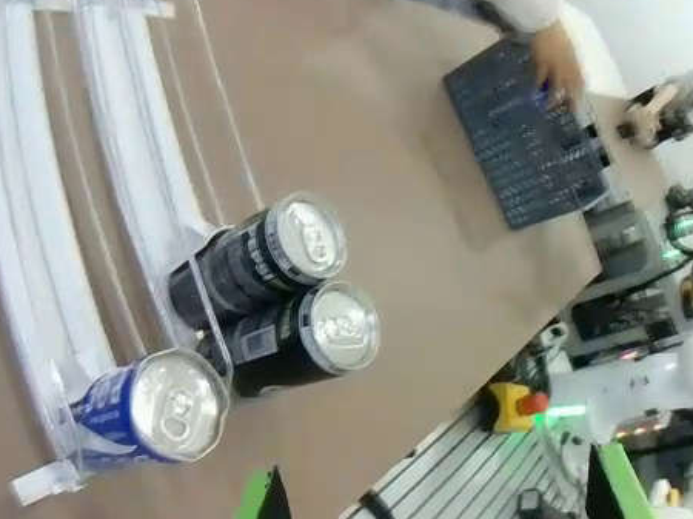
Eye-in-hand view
Checking: how far is the can at (314,338) from my camera right now?
A) 30.6cm
B) 43.3cm
A
length the can at (314,338) please
A) 4.5cm
B) 9.8cm
B
Planning a pinch grasp on the can at (314,338): how wide is it?
A) 5.0cm
B) 2.8cm
C) 1.6cm
A
